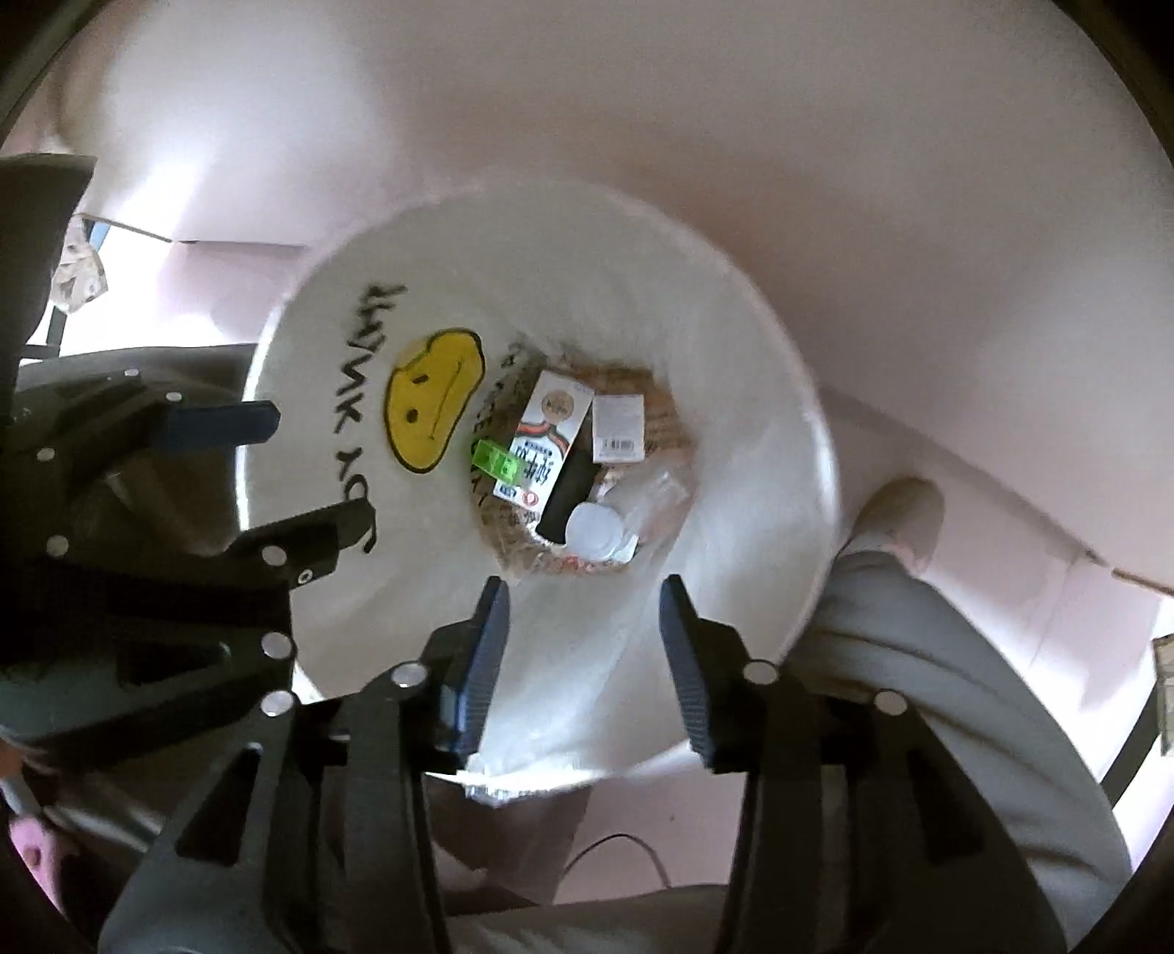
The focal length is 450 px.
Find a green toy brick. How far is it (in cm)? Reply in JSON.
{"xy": [494, 464], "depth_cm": 38.5}
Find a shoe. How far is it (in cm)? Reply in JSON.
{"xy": [899, 514], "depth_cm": 34.3}
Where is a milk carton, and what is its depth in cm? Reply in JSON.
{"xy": [547, 447], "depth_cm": 38.3}
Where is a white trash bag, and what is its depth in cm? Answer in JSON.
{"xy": [660, 293], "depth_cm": 16.7}
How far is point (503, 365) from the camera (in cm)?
34.2
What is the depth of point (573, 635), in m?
0.293
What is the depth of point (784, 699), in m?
0.067
